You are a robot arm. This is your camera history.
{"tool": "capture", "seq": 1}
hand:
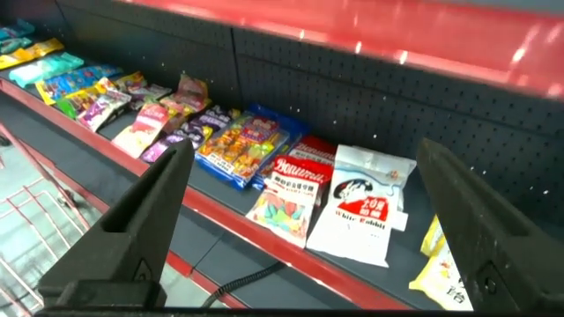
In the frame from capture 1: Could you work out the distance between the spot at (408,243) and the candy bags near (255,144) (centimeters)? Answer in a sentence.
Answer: The straight-line distance between the spot at (408,243) and the candy bags near (255,144) is 36.9 cm.
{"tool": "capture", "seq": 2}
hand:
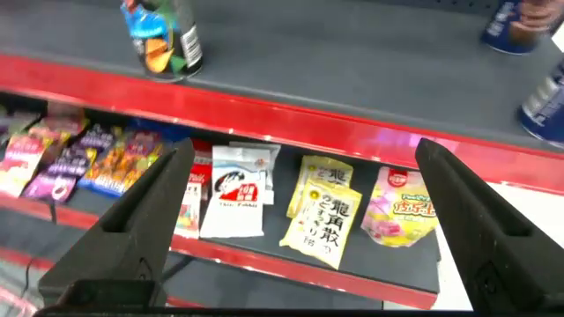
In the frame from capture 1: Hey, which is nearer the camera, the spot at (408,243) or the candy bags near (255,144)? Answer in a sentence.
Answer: Looking at the spot at (408,243) and the candy bags near (255,144), the camera sits closer to the spot at (408,243).
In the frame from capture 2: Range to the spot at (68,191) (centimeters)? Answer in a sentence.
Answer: The camera's distance to the spot at (68,191) comes out to 68.7 cm.
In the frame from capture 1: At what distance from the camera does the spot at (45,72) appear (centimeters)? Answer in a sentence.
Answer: The distance between the lens and the spot at (45,72) is 97.6 cm.
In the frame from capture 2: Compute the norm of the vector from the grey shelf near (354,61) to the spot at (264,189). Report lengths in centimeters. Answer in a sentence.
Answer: Measured in 3D, the distance from the grey shelf near (354,61) to the spot at (264,189) is 38.8 cm.
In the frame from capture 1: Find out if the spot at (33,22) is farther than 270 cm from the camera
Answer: No.
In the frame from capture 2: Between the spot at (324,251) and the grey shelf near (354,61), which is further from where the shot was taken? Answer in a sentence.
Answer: Between the spot at (324,251) and the grey shelf near (354,61), the one that lies farther from the camera is the spot at (324,251).
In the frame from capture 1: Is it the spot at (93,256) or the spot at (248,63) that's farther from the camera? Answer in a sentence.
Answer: Looking at the spot at (93,256) and the spot at (248,63), the one further back is the spot at (248,63).
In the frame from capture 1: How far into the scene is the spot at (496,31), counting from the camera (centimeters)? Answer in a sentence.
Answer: The spot at (496,31) has a depth from the camera of 16.9 cm.
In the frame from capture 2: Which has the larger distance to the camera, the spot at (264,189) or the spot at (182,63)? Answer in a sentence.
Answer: Comparing the spot at (182,63) and the spot at (264,189), the more distant object is the spot at (264,189).
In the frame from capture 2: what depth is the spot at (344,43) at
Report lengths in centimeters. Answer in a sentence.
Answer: From where the picture was taken, the spot at (344,43) is about 37.7 cm away.
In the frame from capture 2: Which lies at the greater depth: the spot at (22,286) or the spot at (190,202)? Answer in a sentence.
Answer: Of the spot at (22,286) and the spot at (190,202), the more distant from the viewpoint is the spot at (22,286).
